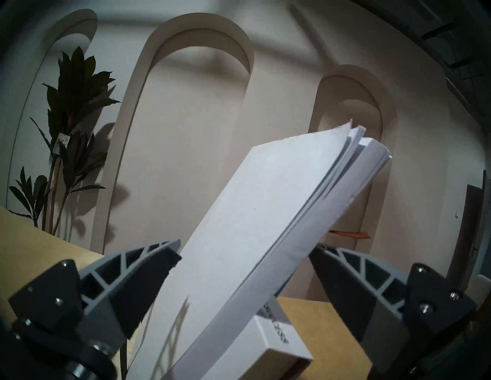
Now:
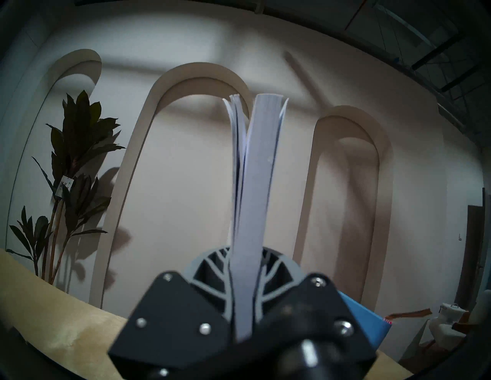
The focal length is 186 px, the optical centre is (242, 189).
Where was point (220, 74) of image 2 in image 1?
[220, 25]
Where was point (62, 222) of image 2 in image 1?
[60, 180]
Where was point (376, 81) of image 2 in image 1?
[385, 45]
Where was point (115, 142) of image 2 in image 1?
[110, 96]
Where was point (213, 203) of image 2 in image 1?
[210, 161]
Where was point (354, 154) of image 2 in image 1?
[358, 118]
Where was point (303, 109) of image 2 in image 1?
[307, 65]
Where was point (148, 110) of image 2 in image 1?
[144, 63]
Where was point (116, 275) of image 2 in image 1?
[116, 230]
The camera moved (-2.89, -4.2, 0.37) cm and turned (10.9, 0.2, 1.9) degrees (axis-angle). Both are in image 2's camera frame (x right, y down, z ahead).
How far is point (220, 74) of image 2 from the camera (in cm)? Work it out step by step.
In image 1: (220, 25)
Lens distortion: too large to triangulate
Estimated depth: about 148.7 cm
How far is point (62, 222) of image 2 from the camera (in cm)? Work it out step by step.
In image 1: (60, 180)
Lens distortion: too large to triangulate
Estimated depth: about 104.1 cm
